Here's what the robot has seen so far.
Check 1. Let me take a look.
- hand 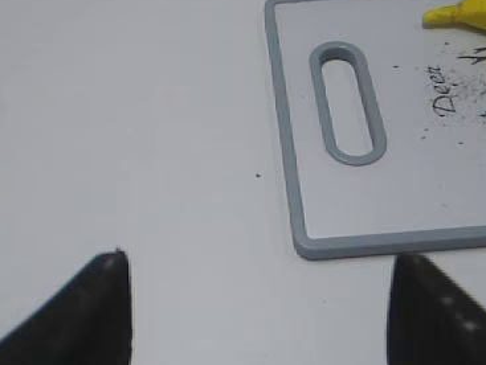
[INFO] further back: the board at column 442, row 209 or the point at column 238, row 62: point at column 238, row 62
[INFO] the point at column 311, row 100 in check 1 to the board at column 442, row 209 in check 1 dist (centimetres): 11.6
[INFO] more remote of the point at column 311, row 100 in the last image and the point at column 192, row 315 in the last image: point at column 311, row 100 in the last image
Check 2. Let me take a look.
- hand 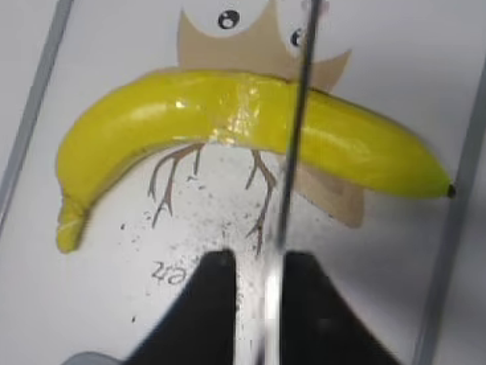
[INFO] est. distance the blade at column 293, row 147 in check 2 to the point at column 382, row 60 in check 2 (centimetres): 6.8
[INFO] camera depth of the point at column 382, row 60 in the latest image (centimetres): 31.3
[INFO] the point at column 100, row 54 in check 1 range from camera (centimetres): 48.7
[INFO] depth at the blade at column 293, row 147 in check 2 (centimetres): 28.9
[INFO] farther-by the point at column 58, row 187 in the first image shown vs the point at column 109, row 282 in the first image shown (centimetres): 31.5
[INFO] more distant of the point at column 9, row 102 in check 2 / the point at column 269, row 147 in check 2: point at column 9, row 102 in check 2
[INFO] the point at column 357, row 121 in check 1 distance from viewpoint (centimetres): 43.1
